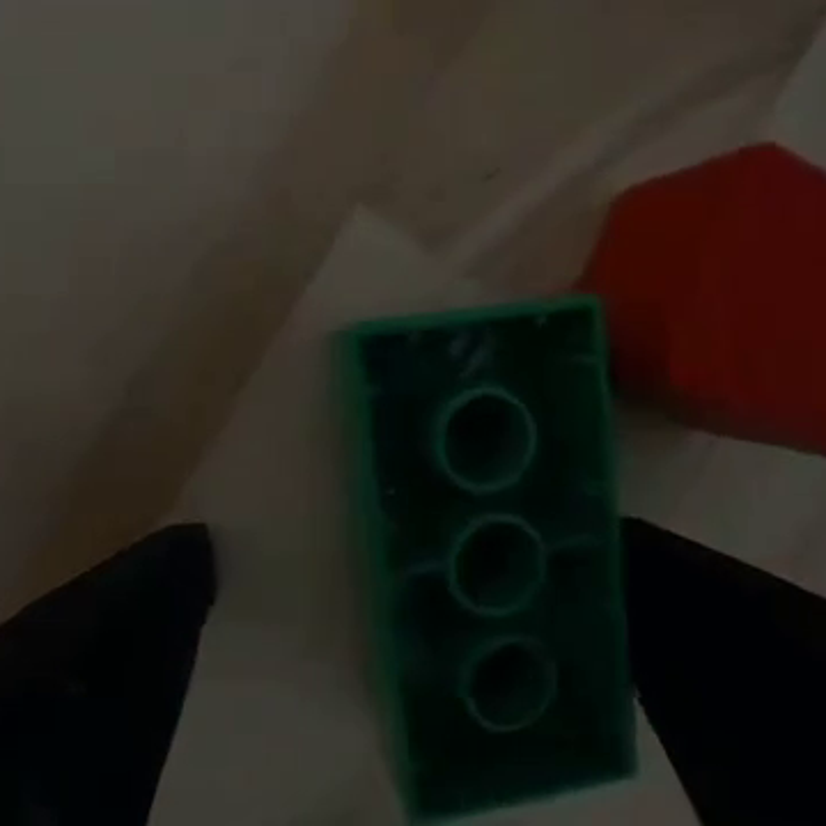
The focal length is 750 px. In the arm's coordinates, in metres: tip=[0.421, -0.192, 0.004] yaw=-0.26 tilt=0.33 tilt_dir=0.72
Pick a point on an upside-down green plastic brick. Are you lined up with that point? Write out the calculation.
Upside-down green plastic brick: pixel (489, 563)
Spot straight below the gripper: (408, 549)
Error right in the picture ≈ 0.003 m
Error up in the picture ≈ 0.003 m
Picture right, in the arm's axes = (cos(yaw), sin(yaw)) = (cos(-0.26), sin(-0.26)) = (0.966, -0.257)
Picture up, in the arm's axes = (-sin(yaw), cos(yaw)) = (0.257, 0.966)
Move = error right · picture right + error up · picture up = 0.003 · (0.966, -0.257) + 0.003 · (0.257, 0.966) = (0.004, 0.002) m
New position = tip + move = (0.421, -0.192) + (0.004, 0.002) = (0.425, -0.190) m
Distance to move = √(0.004² + 0.002²) = 0.004 m
Lined up (within 0.02 m)? 0.004 < 0.02, so yes
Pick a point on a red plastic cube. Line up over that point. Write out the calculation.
Red plastic cube: pixel (767, 292)
Spot straight below the gripper: (408, 549)
Error right in the picture ≈ 0.033 m
Error up in the picture ≈ 0.035 m
Picture right, in the arm's axes = (cos(yaw), sin(yaw)) = (cos(-0.26), sin(-0.26)) = (0.966, -0.257)
Picture up, in the arm's axes = (-sin(yaw), cos(yaw)) = (0.257, 0.966)
Move = error right · picture right + error up · picture up = 0.033 · (0.966, -0.257) + 0.035 · (0.257, 0.966) = (0.041, 0.025) m
New position = tip + move = (0.421, -0.192) + (0.041, 0.025) = (0.462, -0.167) m
Distance to move = √(0.041² + 0.025²) = 0.048 m
Lined up already (within 0.02 m)? 0.048 ≥ 0.02, so no
